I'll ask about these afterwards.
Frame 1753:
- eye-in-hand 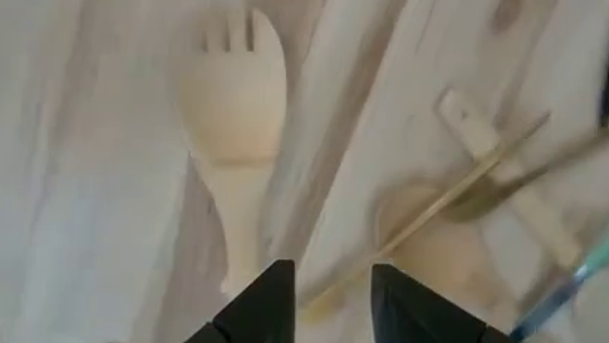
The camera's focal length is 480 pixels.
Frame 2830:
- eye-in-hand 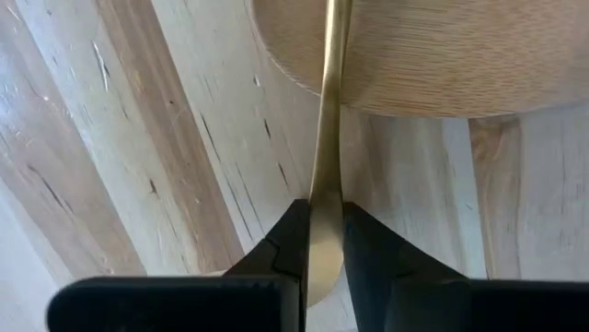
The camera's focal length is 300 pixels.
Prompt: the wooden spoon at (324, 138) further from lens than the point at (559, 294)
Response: yep

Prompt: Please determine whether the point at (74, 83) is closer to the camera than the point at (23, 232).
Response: yep

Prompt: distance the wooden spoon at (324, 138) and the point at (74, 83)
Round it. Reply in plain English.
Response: 8 cm or so.

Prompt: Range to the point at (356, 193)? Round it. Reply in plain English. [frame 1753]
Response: Roughly 31 cm from the viewpoint.

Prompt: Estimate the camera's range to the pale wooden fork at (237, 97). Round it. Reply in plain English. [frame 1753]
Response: Roughly 27 cm from the viewpoint.

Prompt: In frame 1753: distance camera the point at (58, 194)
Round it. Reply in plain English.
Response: Roughly 25 cm.

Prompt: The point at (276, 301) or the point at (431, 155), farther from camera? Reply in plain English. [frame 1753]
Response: the point at (431, 155)

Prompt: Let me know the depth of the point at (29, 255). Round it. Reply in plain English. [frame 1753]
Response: Looks like 26 cm.

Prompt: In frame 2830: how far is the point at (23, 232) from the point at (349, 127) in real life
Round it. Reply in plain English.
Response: They're about 13 cm apart.

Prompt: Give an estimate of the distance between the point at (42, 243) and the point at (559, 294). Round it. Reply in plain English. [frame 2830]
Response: Approximately 15 cm.

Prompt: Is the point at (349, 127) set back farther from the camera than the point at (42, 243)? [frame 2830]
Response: nope

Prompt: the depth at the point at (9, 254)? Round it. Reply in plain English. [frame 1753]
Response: The point at (9, 254) sits about 25 cm away.

